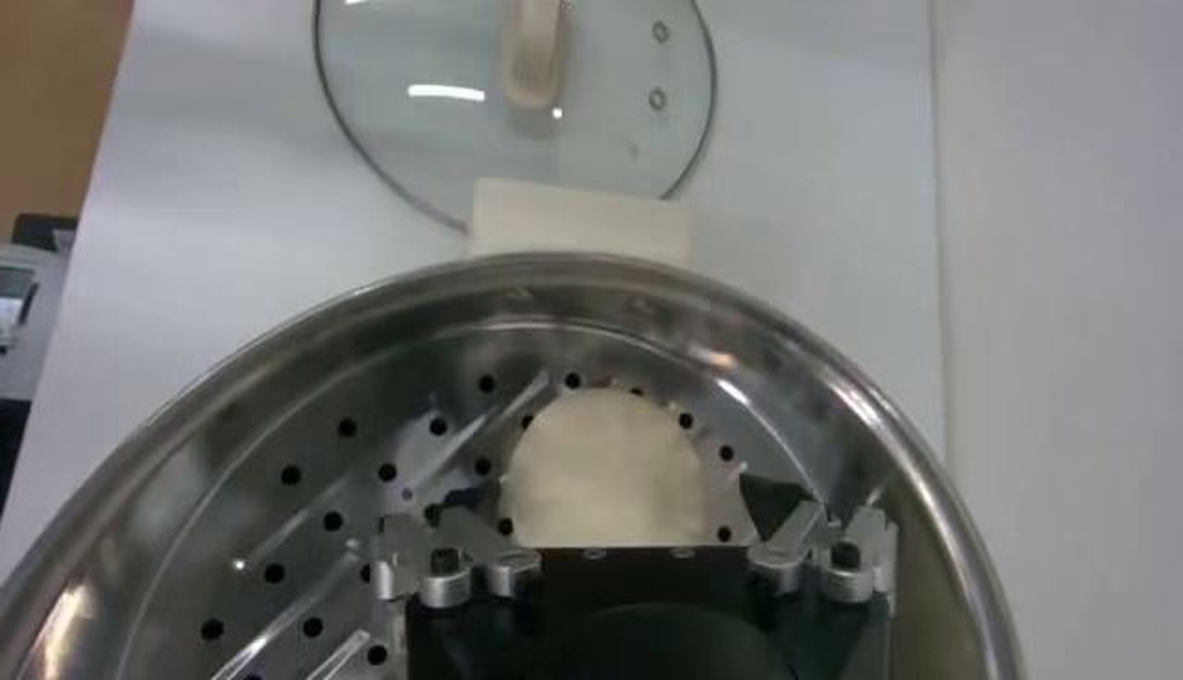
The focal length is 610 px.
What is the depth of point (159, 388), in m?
0.34
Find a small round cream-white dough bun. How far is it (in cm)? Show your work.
Location: (605, 435)
Edge pixels: (509, 468), (701, 468)
Size in the image = 701 - 509 = 192 px
Physical size ~ 8.3 cm
Distance from the camera = focal length * physical size / size in the image = 610 * 8.3 / 192 = 26.4 cm
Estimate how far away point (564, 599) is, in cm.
14.6
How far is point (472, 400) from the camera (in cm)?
25.6
